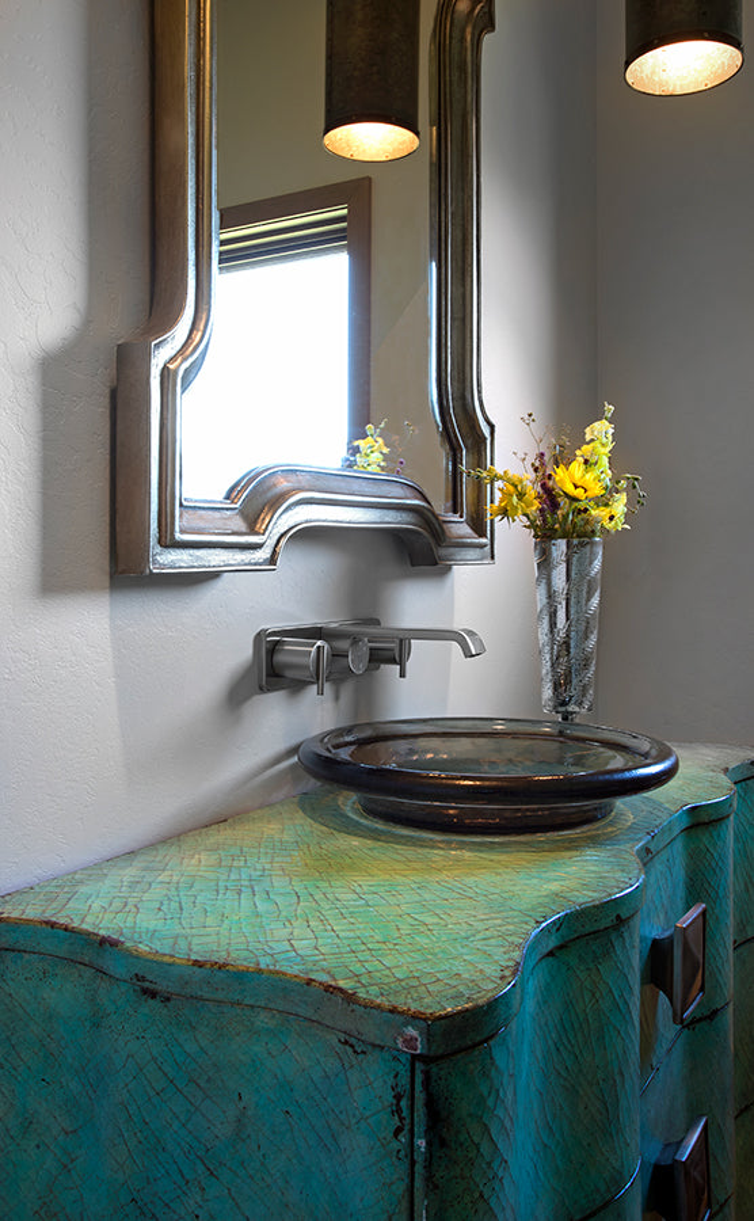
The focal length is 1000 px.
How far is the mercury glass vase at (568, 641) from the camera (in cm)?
150.7
